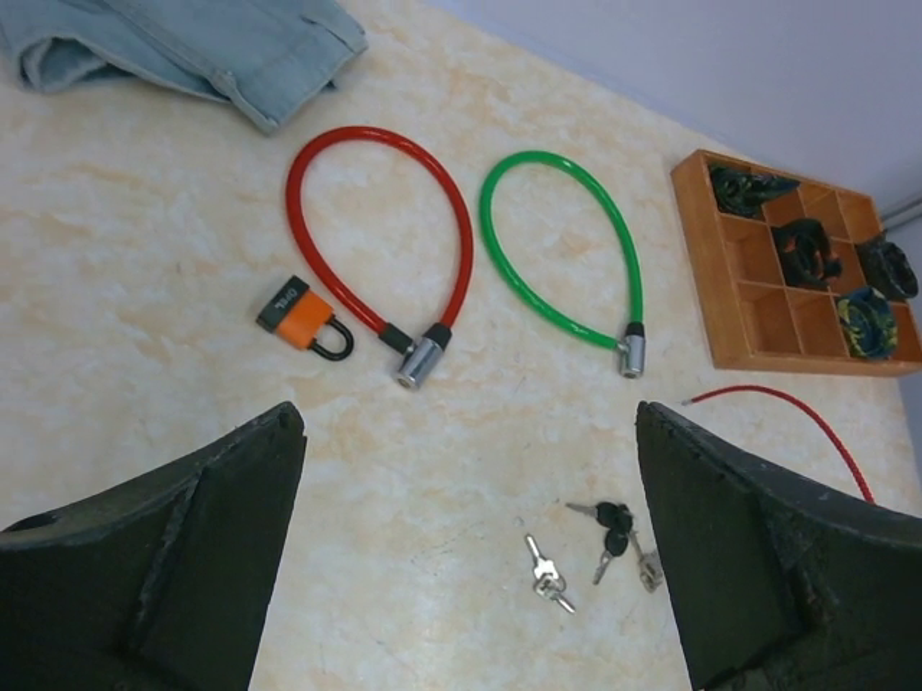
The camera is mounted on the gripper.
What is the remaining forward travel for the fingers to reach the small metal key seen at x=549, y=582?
Approx. 67 mm
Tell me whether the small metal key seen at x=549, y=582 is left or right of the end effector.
Right
